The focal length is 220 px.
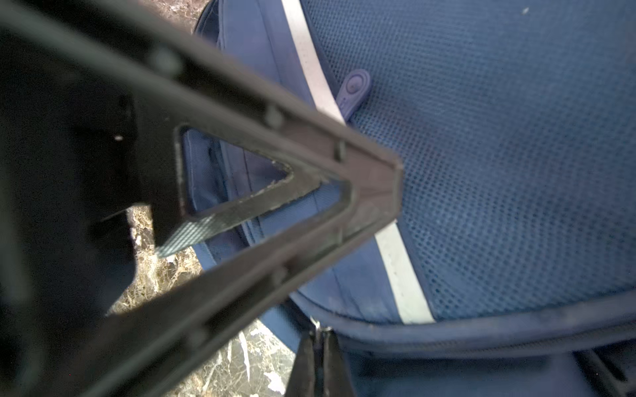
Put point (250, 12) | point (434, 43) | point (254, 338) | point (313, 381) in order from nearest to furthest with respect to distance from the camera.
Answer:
point (313, 381)
point (434, 43)
point (250, 12)
point (254, 338)

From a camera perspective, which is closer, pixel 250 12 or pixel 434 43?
pixel 434 43

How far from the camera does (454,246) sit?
7.2 centimetres

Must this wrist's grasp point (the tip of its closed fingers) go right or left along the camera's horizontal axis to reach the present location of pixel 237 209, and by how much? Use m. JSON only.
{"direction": "left", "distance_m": 0.033}

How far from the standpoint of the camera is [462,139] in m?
0.077

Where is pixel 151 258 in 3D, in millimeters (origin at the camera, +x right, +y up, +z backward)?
(-175, -60, -237)

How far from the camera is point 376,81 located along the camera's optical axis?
0.306ft

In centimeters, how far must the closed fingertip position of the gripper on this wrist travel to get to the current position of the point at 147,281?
22.6

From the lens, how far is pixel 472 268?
0.227 ft

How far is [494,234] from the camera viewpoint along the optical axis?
2.69 inches

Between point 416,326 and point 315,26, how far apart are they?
0.129m

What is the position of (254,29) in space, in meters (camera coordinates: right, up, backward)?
(-0.031, 0.081, -0.113)

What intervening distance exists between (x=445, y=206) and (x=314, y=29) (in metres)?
0.098

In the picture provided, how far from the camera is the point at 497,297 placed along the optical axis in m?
0.066

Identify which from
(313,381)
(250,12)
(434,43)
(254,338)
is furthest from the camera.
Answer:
(254,338)

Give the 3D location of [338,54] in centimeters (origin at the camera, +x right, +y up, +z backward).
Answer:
(1.0, 6.2, -10.2)

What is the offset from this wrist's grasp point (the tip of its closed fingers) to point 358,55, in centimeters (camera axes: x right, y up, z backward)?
(2.0, 11.0, -0.5)

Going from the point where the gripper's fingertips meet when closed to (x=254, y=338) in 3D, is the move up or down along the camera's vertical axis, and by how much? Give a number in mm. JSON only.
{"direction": "down", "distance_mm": 64}

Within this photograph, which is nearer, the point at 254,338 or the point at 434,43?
the point at 434,43

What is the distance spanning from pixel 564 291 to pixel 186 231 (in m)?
0.128

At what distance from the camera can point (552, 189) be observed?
6.5cm

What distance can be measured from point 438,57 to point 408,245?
0.067 metres

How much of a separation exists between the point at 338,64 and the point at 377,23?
2.6cm

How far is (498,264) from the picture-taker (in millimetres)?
67

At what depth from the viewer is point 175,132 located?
88mm

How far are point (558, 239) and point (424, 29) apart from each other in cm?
8.1
